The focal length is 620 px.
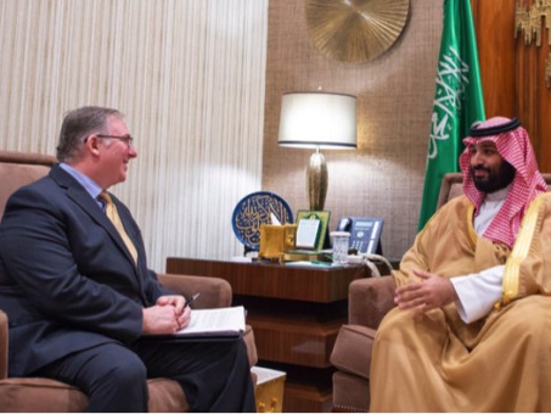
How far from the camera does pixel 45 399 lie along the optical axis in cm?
144

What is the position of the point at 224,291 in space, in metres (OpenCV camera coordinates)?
(-0.17, 0.28, 2.05)

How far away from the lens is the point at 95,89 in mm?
2770

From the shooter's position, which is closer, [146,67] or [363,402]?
[363,402]

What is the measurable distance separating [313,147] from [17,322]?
6.90 ft

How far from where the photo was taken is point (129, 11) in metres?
2.94

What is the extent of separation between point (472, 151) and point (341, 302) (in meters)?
0.98

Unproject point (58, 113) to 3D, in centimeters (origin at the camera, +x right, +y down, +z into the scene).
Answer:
(-89, -38, 261)

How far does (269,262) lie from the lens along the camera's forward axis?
9.20 feet

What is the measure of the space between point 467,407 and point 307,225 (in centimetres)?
152

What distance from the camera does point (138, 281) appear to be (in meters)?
1.81

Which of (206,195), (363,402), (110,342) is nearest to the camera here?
(110,342)

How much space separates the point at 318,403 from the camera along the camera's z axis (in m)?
2.66

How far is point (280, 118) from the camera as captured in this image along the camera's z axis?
3502 millimetres

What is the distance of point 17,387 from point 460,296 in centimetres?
122

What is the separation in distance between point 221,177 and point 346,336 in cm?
172

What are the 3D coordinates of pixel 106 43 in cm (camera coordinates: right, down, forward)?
(-75, -73, 281)

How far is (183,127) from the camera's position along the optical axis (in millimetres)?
3251

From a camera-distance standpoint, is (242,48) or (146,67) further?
(242,48)

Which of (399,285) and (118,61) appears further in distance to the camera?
(118,61)

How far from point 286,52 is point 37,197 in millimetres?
2411

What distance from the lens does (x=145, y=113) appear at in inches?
119

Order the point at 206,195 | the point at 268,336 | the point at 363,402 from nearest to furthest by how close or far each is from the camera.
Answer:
the point at 363,402, the point at 268,336, the point at 206,195
